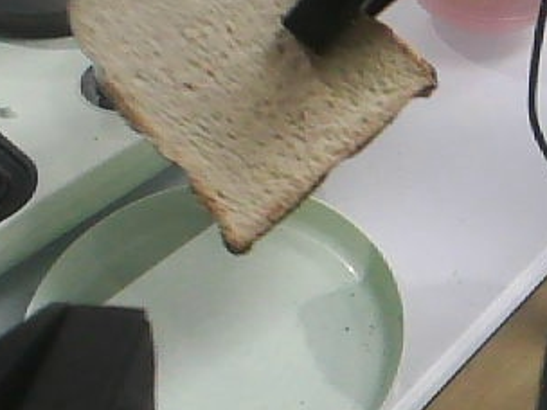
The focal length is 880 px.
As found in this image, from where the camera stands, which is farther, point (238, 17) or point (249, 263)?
point (249, 263)

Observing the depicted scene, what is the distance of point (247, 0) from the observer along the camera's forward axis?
0.35 meters

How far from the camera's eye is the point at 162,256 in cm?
48.8

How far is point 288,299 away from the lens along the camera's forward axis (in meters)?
0.47

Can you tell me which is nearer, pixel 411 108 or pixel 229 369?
pixel 229 369

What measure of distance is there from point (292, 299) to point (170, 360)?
0.07m

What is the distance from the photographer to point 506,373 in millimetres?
1297

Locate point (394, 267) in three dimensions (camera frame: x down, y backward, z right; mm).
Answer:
(34, -484, 67)

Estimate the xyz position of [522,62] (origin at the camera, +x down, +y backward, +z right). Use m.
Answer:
(-0.098, -0.592, 0.171)

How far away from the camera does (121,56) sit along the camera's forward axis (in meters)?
0.34

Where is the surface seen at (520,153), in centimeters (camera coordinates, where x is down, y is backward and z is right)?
(-3.2, -53.6, 15.3)

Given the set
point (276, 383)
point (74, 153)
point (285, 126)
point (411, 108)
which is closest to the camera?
point (285, 126)

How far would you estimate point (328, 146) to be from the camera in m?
0.34

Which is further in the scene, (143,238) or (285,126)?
(143,238)

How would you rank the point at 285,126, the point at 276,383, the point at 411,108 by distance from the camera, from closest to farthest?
the point at 285,126 → the point at 276,383 → the point at 411,108

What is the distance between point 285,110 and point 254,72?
0.063 feet

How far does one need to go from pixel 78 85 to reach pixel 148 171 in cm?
6.3

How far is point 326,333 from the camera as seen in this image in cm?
45.2

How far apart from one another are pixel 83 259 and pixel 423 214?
0.623 feet

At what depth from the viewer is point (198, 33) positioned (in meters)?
0.34

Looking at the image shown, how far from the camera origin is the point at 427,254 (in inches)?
19.22

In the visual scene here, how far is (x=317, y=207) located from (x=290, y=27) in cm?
17.2

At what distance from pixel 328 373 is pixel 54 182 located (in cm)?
16.6
